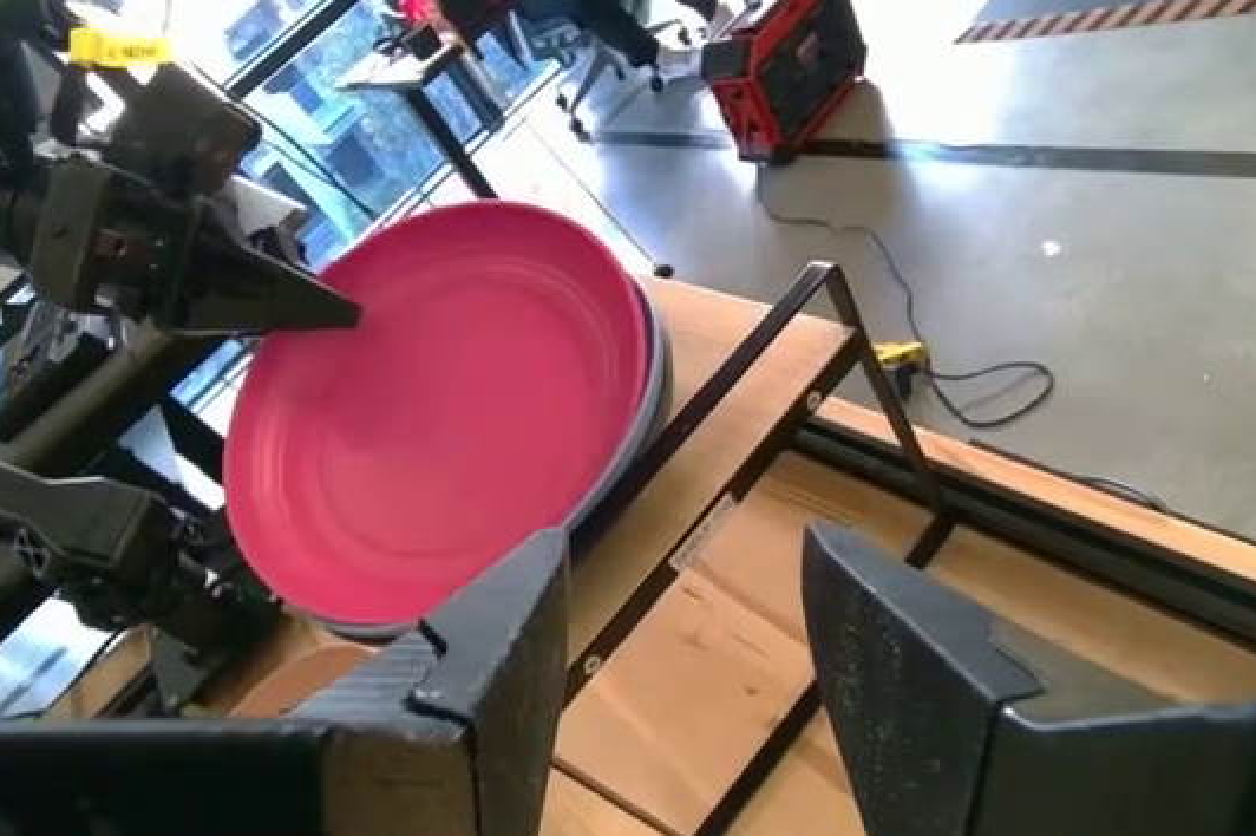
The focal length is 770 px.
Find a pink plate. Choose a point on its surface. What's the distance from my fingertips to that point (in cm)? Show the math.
Where the fingertips would meet: pixel (687, 558), depth: about 10.9 cm
Pink plate: pixel (428, 423), depth: about 35.9 cm
Ahead = object depth - fingertip depth = 35.9 - 10.9 = 25.0 cm
Right of the fingertips: about -9.7 cm
Down from the fingertips: about -2.0 cm
Straight-line distance = sqrt(ahead^2 + right^2 + down^2) = sqrt(25.0^2 + (-9.7)^2 + (-2.0)^2) = 26.9 cm
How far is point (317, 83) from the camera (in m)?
3.035
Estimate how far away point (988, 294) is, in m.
1.659
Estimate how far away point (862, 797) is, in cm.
8.5
